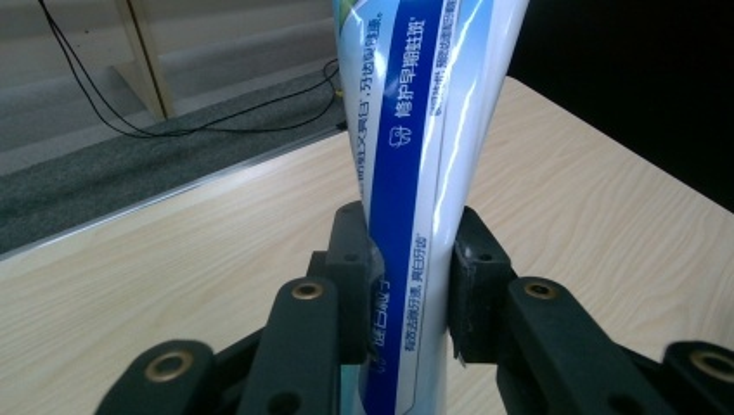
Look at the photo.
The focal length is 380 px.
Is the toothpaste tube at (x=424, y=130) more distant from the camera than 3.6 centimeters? yes
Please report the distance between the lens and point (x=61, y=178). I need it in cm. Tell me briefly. From where the picture was taken, point (x=61, y=178) is about 118.9 centimeters away.
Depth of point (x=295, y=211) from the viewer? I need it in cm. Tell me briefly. The depth of point (x=295, y=211) is 35.5 centimeters.
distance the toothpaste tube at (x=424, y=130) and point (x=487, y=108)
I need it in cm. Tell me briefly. The 3D distance between the toothpaste tube at (x=424, y=130) and point (x=487, y=108) comes to 1.5 centimeters.
